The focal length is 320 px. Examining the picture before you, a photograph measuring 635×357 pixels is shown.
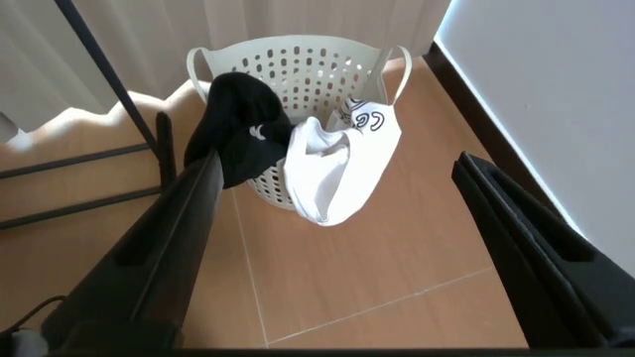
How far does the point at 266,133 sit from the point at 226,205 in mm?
398

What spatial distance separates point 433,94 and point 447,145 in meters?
0.245

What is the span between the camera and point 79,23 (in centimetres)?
54.6

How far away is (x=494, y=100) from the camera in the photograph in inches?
41.10

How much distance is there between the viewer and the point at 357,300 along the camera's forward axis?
817mm

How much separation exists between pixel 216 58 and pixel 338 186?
409 mm

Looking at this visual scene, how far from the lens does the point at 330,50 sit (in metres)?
0.848

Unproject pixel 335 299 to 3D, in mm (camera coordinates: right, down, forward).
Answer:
(50, 308, 814)

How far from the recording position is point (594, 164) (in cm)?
78.1

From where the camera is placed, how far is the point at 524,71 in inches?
36.01

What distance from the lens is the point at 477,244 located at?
3.024 feet

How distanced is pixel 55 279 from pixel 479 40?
1409 mm

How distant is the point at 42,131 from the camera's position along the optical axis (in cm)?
100.0

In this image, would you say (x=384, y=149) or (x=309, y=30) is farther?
(x=309, y=30)

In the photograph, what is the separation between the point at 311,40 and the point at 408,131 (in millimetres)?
487

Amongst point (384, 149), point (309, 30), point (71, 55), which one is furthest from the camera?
point (309, 30)

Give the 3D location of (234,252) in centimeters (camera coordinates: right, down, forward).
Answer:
(-21.7, 19.6, 85.4)

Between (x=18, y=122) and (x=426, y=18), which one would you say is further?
(x=426, y=18)

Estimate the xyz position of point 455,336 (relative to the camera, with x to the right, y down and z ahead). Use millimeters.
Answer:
(347, 393, 792)

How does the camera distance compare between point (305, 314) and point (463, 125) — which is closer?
point (305, 314)

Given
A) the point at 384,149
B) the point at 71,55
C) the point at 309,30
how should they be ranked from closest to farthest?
the point at 384,149
the point at 71,55
the point at 309,30

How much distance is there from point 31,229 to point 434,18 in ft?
4.666

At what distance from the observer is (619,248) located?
0.774m
